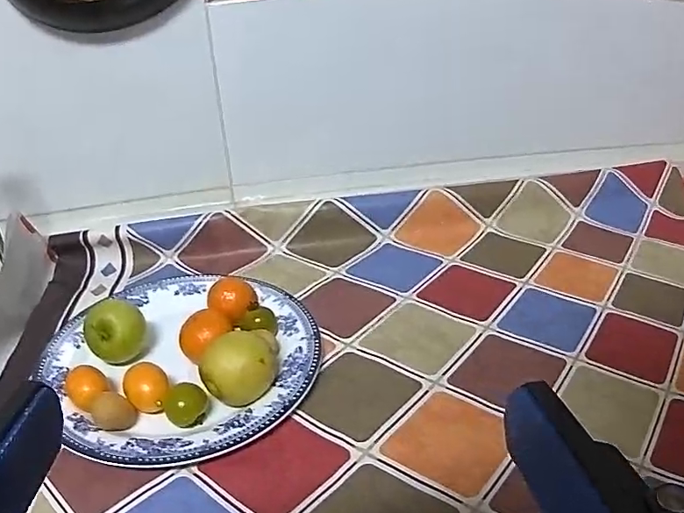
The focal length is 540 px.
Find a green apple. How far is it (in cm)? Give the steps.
Position in the image: (116, 331)
Edge pixels: (114, 298), (114, 364)
Size in the image = 364 − 298 = 66 px
Actual size ≈ 5.0 cm
Depth = focal length × actual size / size in the image = 540 × 5.0 / 66 = 40.9 cm
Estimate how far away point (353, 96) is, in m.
0.52
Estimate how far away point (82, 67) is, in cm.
48.2
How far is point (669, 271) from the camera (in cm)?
41.8
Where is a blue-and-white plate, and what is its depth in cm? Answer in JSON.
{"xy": [150, 445], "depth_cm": 30.9}
